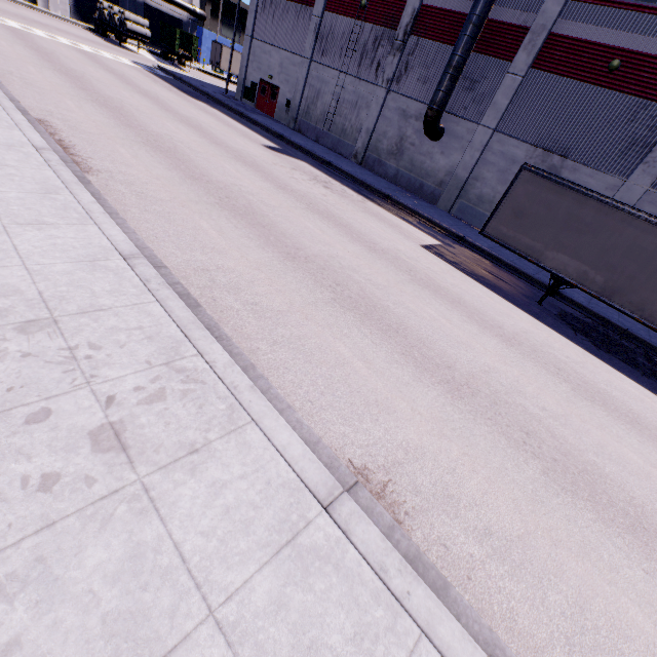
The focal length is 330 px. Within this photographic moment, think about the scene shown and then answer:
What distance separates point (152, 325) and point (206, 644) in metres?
3.52

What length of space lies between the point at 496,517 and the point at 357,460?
77.8 inches

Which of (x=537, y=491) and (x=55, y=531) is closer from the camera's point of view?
(x=55, y=531)

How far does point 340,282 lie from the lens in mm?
8250

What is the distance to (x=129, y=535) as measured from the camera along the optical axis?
264 centimetres

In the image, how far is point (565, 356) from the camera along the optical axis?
9.52 meters

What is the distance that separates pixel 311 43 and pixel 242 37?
164 feet

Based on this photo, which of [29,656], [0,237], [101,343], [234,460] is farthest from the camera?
[0,237]

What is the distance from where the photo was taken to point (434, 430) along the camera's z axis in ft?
17.1

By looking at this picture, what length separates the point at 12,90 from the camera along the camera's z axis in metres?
11.3

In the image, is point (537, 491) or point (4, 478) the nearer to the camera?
point (4, 478)

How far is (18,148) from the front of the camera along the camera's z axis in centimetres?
738

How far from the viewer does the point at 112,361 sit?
3850 mm

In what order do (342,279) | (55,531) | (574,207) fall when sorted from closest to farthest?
(55,531) → (342,279) → (574,207)

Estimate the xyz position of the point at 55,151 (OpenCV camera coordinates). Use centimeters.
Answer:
(-697, -453, 840)

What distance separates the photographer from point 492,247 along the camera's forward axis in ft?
56.3

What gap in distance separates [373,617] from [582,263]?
13.2 meters

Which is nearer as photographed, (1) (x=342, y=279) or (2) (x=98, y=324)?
(2) (x=98, y=324)

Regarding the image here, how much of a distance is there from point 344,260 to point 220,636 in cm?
839

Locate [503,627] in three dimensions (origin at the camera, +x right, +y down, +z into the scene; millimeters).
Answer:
(1758, 3005, 3299)

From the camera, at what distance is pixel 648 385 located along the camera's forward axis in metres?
10.0

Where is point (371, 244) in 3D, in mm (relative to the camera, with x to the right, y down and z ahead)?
(1490, -2927, 11492)

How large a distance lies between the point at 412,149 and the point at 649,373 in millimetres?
18268
